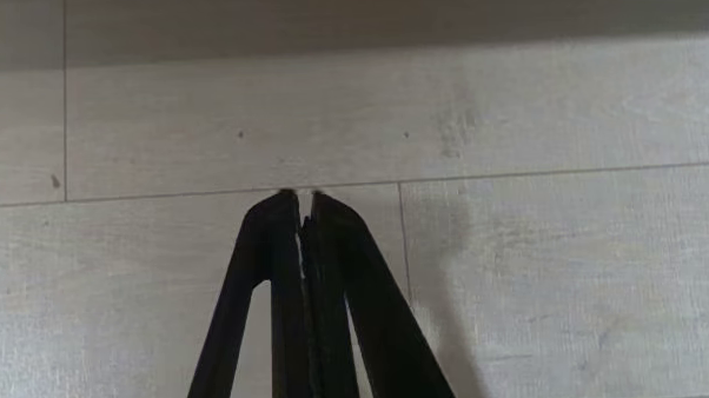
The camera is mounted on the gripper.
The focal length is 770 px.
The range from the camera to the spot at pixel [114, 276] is 622 mm.
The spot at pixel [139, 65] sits 674 mm from the camera.
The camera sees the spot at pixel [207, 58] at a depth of 684 mm.
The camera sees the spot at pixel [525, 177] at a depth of 693 mm.
